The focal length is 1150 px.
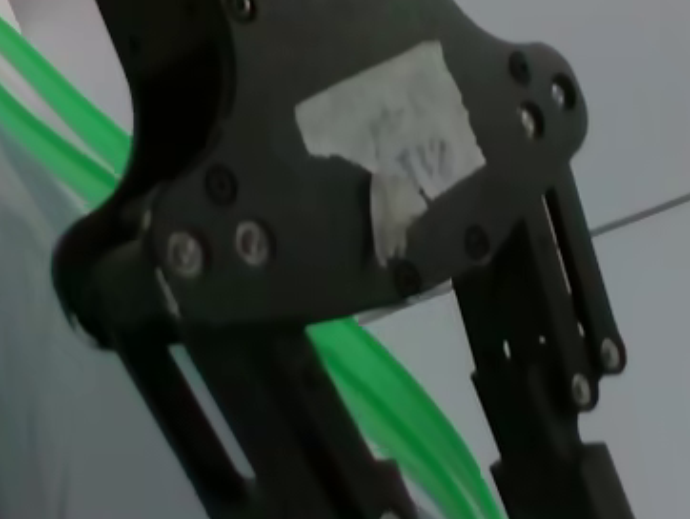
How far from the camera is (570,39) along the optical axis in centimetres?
64.9

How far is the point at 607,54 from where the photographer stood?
637 millimetres

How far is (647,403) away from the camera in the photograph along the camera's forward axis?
0.504 metres

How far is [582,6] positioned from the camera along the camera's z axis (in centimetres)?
66.4

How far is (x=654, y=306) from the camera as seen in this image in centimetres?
53.4

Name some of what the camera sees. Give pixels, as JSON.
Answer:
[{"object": "zipper", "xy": [69, 92]}, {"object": "bag", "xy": [98, 502]}]

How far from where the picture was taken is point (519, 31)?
660 mm

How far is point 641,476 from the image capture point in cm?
48.6
